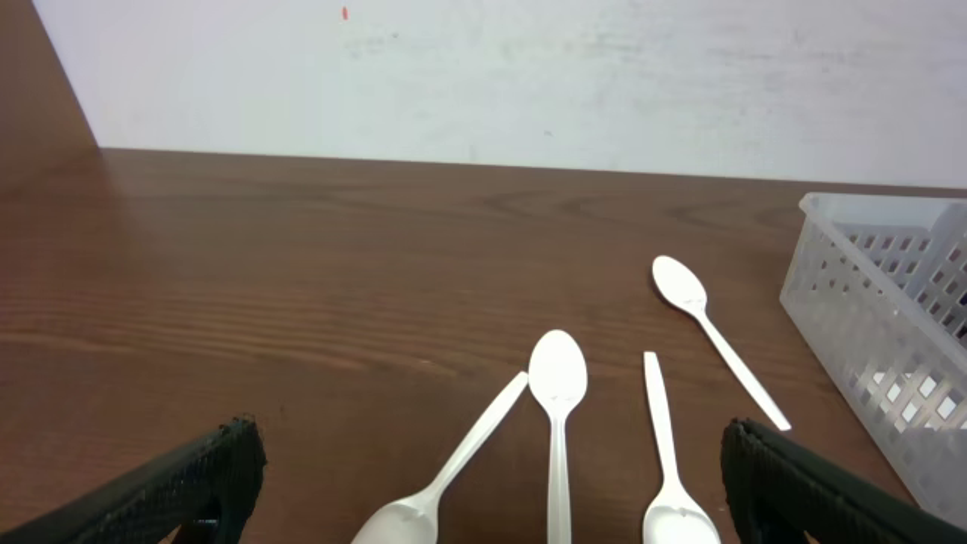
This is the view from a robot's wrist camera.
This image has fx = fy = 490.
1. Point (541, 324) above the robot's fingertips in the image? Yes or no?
yes
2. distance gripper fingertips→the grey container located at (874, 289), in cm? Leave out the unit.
28.9
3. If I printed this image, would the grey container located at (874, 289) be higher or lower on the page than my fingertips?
higher
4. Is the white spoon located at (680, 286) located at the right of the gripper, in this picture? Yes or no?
yes
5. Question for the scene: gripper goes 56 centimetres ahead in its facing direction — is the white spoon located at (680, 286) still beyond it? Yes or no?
no
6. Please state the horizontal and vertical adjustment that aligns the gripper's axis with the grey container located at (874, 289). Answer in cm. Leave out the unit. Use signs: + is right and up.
[22.2, -5.9]
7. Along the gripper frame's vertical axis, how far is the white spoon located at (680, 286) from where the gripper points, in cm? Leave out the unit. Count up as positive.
-11.1
